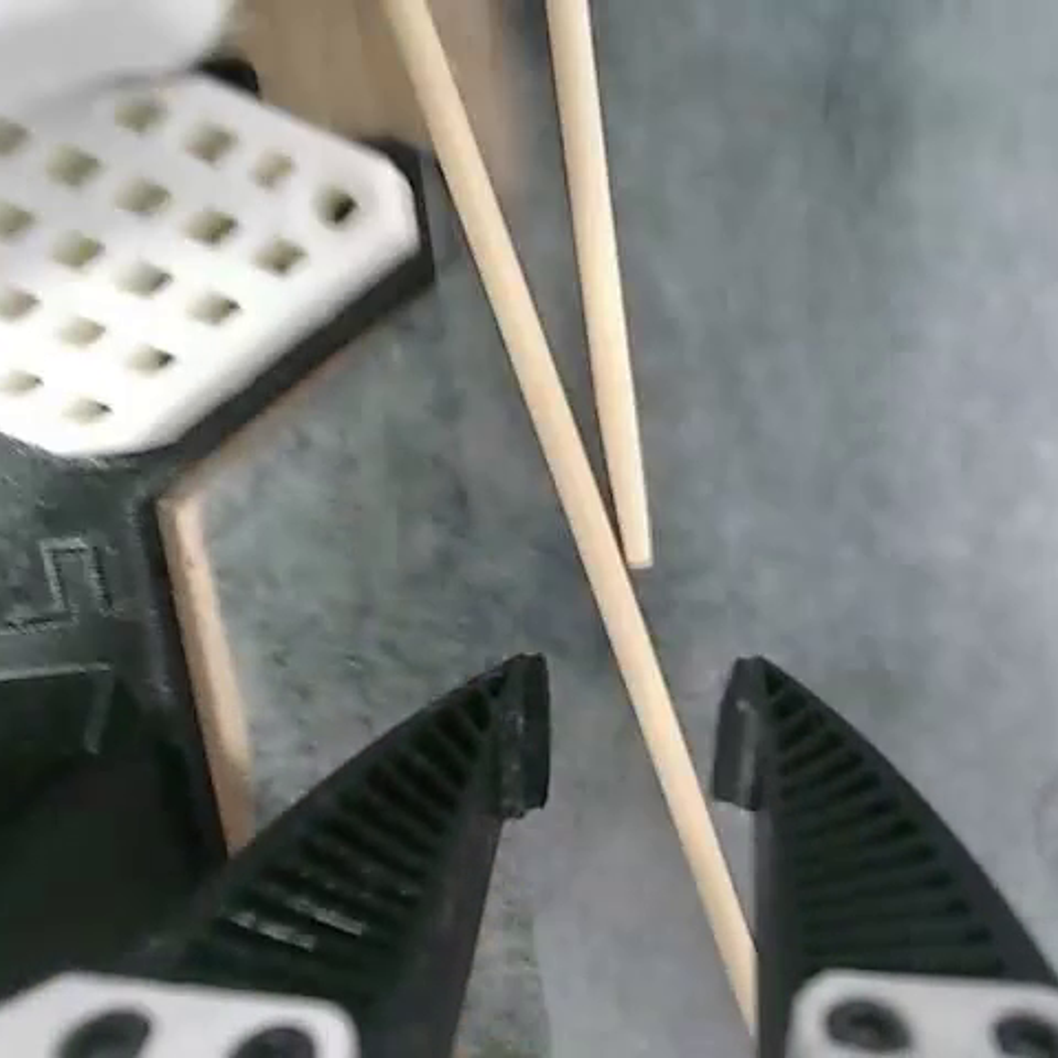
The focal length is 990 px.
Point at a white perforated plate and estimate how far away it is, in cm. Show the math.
Pixel: (120, 252)
Edge pixels: (122, 90), (182, 431)
Size in the image = √((182 − 122)² + (431 − 90)²) = 346 px
Physical size ≈ 4.3 cm
Depth = focal length × physical size ÷ size in the image = 990 × 4.3 ÷ 346 = 12.3 cm
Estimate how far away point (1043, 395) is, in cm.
14.8
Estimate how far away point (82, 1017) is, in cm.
7.1
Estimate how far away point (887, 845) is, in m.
0.095
